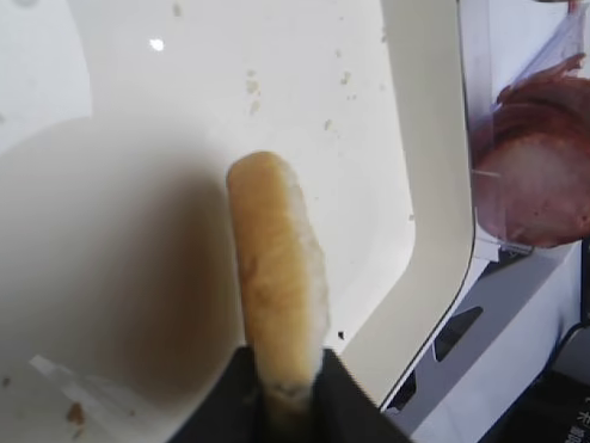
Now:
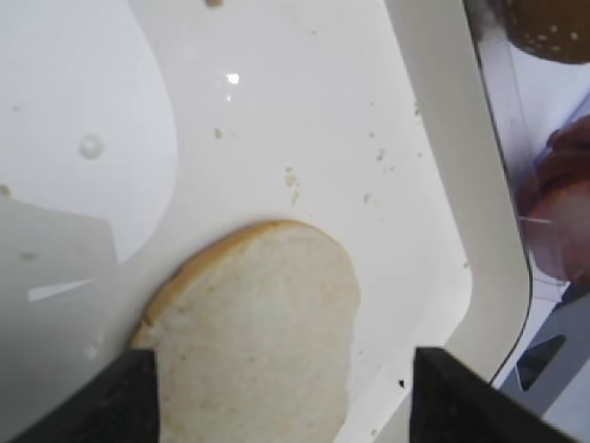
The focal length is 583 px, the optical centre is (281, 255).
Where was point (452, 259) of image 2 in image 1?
[399, 209]
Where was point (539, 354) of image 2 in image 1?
[455, 326]
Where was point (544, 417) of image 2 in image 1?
[455, 387]
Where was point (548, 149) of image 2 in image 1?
[497, 106]
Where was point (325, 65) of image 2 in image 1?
out of view
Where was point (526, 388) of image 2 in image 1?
[440, 360]
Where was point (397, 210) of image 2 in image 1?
[354, 145]
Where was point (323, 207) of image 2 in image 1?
[282, 125]
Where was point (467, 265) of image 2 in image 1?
[412, 218]
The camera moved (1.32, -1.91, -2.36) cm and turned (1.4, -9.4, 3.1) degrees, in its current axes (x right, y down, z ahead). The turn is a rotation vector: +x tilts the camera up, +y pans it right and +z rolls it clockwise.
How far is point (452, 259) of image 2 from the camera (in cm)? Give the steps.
Match in image 1: (399, 209)
Lens distortion: small
Without the rotation = (399, 209) rotated by (-1.4, 9.4, -3.1) degrees = (500, 212)
Parallax in x = 500 - 452 = 48 px
Pixels from centre = 500 - 281 = 219 px
Depth = (focal length * move right - pixels from centre * move ahead) / parallax = (583 * 1.32 - 219 * (-2.36)) / 48 = (769.56 - (-516.84)) / 48 = 1286.4 / 48 = 26.8 cm
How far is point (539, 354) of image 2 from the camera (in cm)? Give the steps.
Match in image 1: (455, 326)
Lens distortion: small
Without the rotation = (455, 326) rotated by (-1.4, 9.4, -3.1) degrees = (571, 333)
Parallax in x = 571 - 539 = 32 px
Pixels from centre = 571 - 281 = 290 px
Depth = (focal length * move right - pixels from centre * move ahead) / parallax = (583 * 1.32 - 290 * (-2.36)) / 32 = (769.56 - (-684.4)) / 32 = 1453.96 / 32 = 45.4 cm
